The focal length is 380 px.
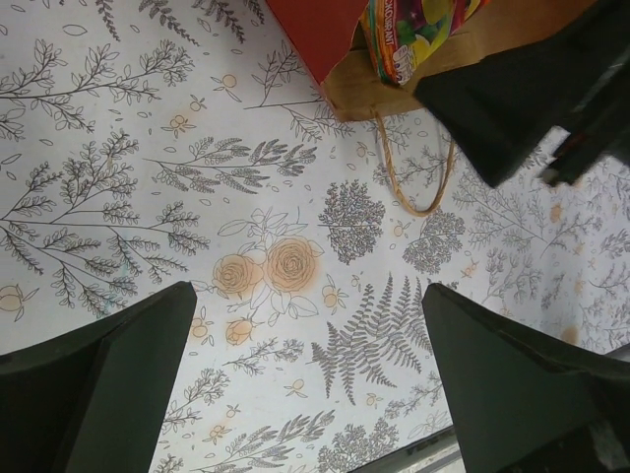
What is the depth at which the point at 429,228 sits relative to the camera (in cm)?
33.3

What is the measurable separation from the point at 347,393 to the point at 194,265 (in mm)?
163

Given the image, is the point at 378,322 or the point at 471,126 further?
the point at 378,322

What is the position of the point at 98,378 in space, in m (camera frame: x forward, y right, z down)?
(0.084, -0.049, 0.030)

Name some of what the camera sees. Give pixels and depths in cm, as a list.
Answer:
- handle (422, 212): 32.5 cm
- packet (409, 34): 25.3 cm
- bag (315, 30): 17.1 cm

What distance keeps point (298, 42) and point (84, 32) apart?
11.5 cm

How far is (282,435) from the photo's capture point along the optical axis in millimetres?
284

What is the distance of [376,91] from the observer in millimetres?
288

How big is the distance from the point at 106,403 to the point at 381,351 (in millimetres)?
261

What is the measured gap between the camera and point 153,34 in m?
0.22

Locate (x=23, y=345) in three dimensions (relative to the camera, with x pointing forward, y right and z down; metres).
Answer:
(0.202, -0.157, 0.055)

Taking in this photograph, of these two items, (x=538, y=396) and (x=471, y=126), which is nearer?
(x=538, y=396)

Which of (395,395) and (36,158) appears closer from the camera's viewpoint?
(36,158)

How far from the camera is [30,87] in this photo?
192 mm

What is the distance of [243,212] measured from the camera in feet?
0.83

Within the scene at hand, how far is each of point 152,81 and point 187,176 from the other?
5.7 centimetres

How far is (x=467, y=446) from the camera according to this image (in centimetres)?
11.0

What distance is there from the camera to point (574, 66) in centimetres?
15.2
